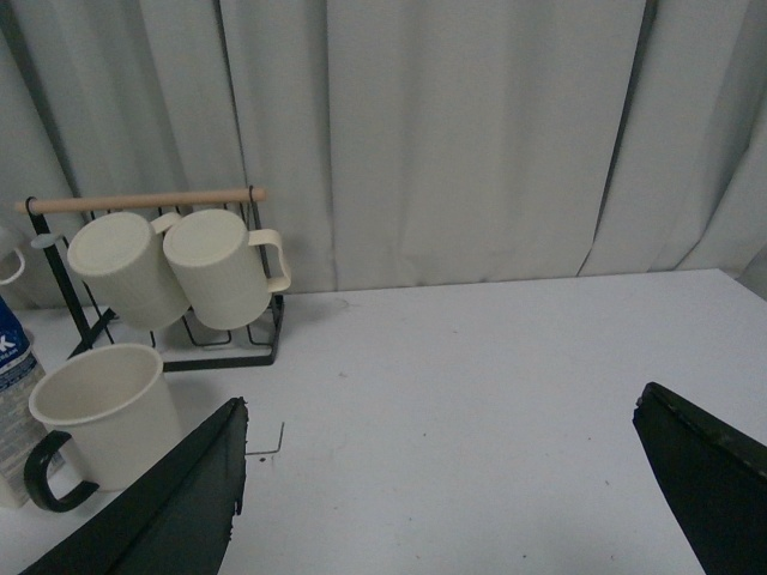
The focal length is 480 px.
With the gripper opened to 5 cm, will the cup @ (211, 252) fit between the fingers?

no

